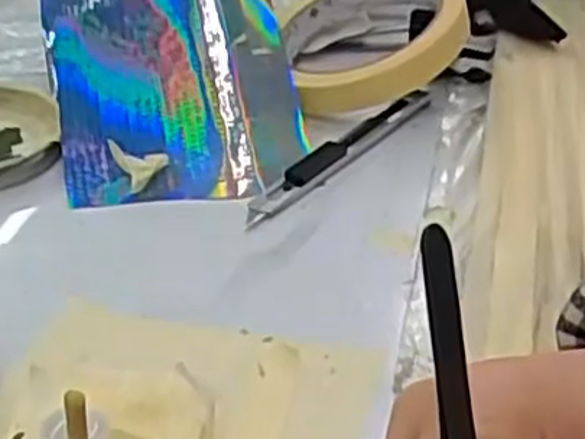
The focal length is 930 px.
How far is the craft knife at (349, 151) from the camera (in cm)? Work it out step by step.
Edges: (247, 224), (426, 91)
Real size across the view ~ 9.4 cm
Size in the image = sqrt((426 - 247)**2 + (224 - 91)**2) = 223 px
Depth = focal length * real size / size in the image = 930 * 9.4 / 223 = 39.2 cm
